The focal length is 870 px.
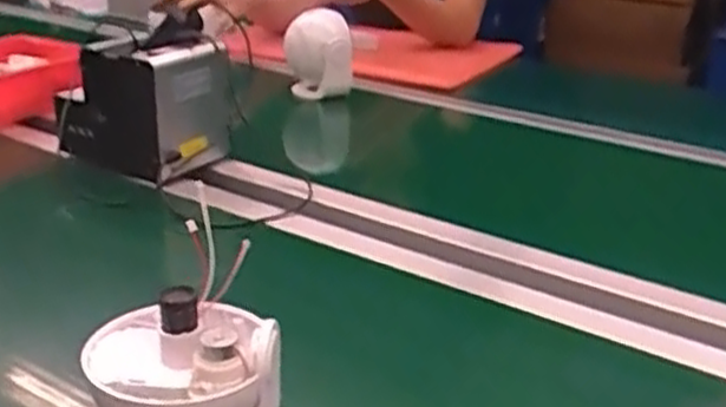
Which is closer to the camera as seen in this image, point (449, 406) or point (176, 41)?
point (449, 406)

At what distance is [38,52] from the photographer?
129.3 centimetres

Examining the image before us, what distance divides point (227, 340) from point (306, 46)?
3.259 ft

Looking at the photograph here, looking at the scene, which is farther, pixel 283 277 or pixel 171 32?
pixel 171 32

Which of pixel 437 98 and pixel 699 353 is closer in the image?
pixel 699 353

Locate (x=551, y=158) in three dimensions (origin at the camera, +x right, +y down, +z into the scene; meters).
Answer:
(0.403, -0.096, 1.857)

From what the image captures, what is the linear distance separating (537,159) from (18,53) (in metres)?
1.071

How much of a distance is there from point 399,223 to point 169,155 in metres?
0.283

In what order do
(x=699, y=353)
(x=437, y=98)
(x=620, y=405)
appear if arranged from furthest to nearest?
1. (x=437, y=98)
2. (x=699, y=353)
3. (x=620, y=405)

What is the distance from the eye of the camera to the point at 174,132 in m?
1.068

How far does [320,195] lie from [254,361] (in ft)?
1.622

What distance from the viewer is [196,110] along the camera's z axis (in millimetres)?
1065

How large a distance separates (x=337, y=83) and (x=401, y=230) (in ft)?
1.961

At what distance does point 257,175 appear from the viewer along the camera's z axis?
1032 mm

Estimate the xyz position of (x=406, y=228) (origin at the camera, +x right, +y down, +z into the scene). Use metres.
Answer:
(0.048, 0.027, 0.947)

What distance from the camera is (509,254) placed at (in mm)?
879

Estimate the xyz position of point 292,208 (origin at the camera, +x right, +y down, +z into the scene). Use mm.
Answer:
(-78, 5, 952)

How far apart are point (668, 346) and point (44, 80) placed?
914mm

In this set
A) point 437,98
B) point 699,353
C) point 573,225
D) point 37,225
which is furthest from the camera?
point 573,225

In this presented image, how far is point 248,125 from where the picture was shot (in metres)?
1.482

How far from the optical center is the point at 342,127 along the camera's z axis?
1.589 m

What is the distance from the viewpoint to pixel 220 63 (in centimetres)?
108.1

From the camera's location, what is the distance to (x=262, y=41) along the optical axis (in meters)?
1.968
